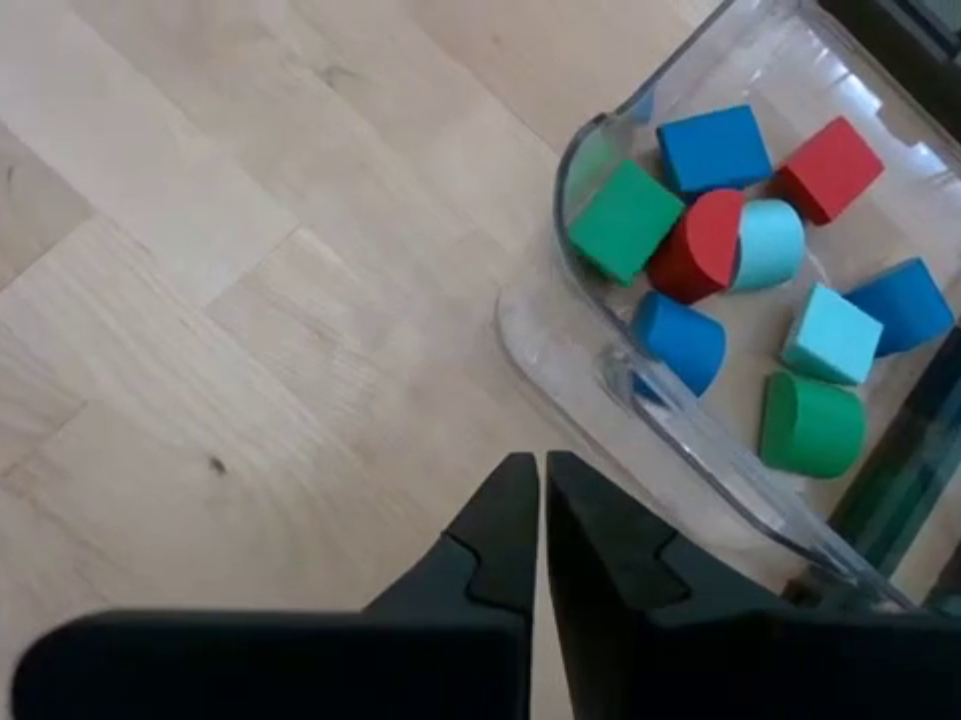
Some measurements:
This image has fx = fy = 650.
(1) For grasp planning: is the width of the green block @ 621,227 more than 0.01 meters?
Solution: yep
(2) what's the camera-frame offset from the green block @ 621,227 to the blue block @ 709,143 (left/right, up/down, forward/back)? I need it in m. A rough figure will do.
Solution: 0.04 meters right, 0.04 meters up, 0.02 meters forward
